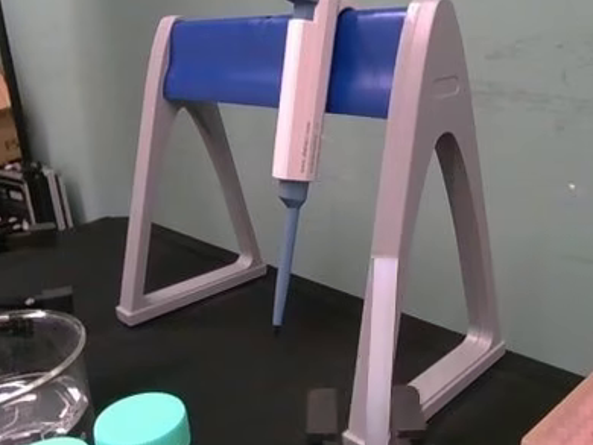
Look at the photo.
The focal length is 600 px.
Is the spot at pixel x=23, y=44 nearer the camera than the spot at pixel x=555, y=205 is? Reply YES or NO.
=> NO
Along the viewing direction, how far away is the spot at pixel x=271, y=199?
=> about 1.07 m
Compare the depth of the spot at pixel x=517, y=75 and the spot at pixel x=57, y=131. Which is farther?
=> the spot at pixel x=57, y=131
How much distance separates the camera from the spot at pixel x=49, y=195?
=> about 1.65 m
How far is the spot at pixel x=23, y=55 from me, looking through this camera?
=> about 1.69 m
